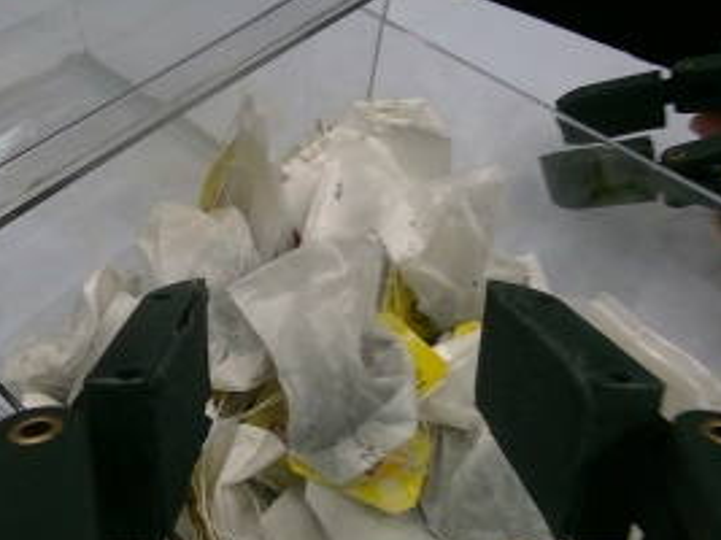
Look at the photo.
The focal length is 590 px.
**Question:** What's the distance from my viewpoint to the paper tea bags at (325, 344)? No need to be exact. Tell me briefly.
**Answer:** Around 14 centimeters.

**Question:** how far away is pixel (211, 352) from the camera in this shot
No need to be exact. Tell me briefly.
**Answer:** Estimated at 15 centimeters.

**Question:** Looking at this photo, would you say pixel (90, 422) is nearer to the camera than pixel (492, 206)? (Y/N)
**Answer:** Y

